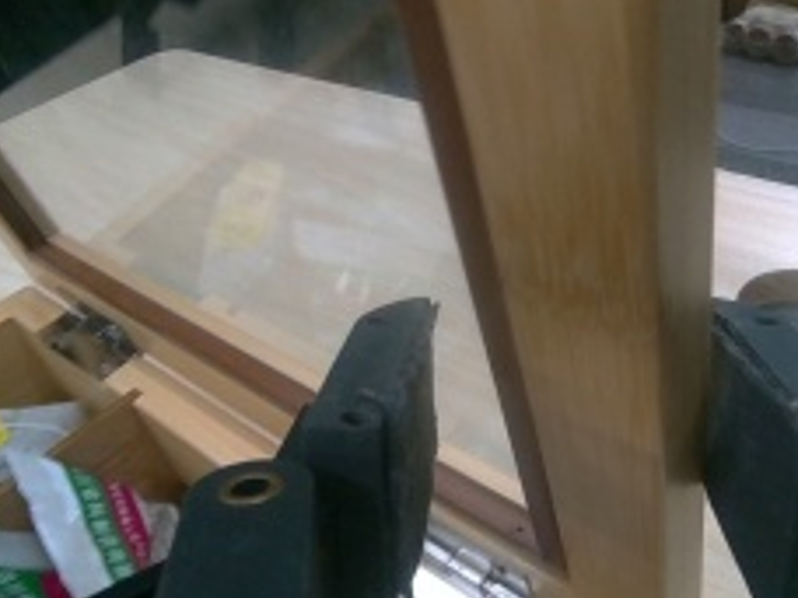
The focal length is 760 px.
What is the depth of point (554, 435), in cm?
9.0
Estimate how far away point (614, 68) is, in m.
0.058
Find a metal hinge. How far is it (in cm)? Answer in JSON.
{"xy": [92, 344], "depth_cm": 21.9}
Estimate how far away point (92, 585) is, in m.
0.154
